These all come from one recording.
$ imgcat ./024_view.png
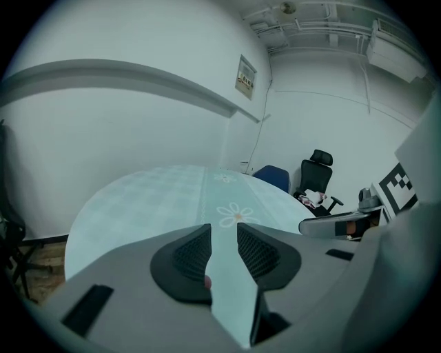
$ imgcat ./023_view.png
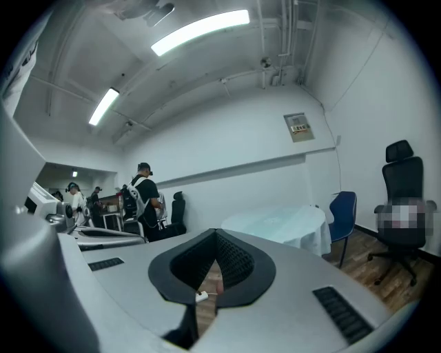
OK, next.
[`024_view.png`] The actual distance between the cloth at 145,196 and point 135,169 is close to 0.64 metres.
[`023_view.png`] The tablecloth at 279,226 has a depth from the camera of 0.67 metres.
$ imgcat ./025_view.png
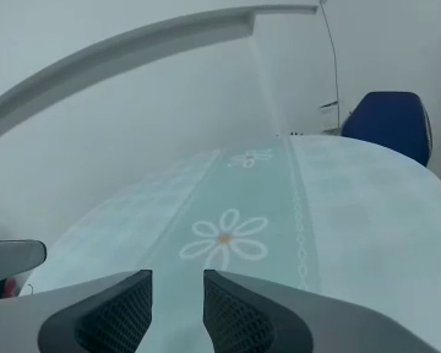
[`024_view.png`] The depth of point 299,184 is 1.44 metres.
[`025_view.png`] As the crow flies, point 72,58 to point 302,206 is 1.14 metres.
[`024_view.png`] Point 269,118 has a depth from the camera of 1.61 metres.
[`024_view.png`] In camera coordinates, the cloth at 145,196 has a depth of 0.34 metres.
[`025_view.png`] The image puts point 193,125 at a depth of 1.11 metres.
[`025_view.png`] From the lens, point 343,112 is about 1.36 metres away.
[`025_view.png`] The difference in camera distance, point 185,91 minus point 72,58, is 0.39 metres.
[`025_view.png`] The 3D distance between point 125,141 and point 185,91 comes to 0.47 metres.
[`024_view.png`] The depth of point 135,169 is 0.76 metres.
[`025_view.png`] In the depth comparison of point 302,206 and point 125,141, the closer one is point 302,206.
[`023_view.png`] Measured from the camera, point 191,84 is 1.62 metres away.
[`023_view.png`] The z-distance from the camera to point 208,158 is 1.87 metres.
